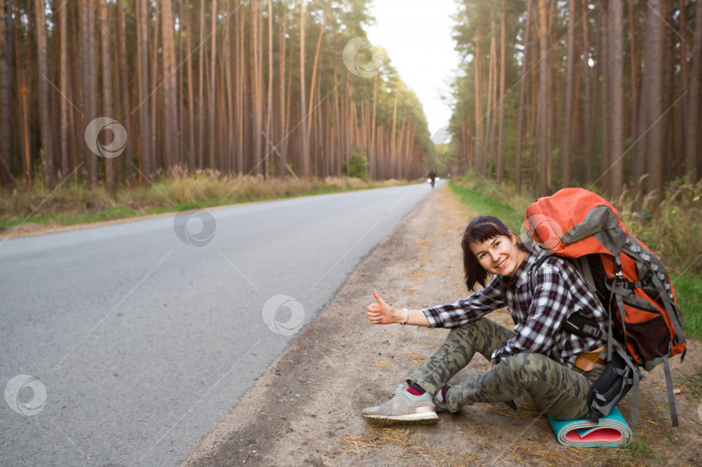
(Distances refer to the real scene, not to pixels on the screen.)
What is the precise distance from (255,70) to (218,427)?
3005 centimetres

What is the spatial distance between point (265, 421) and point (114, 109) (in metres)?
29.0

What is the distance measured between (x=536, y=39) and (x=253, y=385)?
24.3 m

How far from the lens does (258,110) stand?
95.8 ft

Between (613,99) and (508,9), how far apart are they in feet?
46.4

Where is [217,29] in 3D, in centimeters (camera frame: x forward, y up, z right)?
(3064, 1245, -815)

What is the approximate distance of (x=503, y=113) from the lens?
2837 centimetres

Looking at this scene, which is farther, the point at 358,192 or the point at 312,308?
the point at 358,192

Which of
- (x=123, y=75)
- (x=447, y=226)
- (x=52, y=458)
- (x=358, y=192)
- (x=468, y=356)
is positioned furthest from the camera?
(x=358, y=192)

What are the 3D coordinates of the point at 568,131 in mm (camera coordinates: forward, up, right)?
(18733, 3807, 8106)

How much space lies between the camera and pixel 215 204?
61.5 feet

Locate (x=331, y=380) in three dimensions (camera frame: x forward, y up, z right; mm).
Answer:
(3369, -1003, -133)

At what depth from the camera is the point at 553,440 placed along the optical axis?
2.68 m

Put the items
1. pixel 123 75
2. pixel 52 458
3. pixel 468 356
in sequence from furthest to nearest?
pixel 123 75, pixel 468 356, pixel 52 458

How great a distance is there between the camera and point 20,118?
80.2 ft

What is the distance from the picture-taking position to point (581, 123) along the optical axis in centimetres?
3012

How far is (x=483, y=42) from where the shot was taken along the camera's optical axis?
1314 inches

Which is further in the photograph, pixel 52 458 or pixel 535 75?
pixel 535 75

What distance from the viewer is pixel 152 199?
16.7 metres

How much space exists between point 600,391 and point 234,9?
33.2 meters

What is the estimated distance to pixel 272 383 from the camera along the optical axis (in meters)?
3.26

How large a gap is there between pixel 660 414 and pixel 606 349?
74 cm

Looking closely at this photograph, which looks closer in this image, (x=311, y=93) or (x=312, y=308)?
(x=312, y=308)
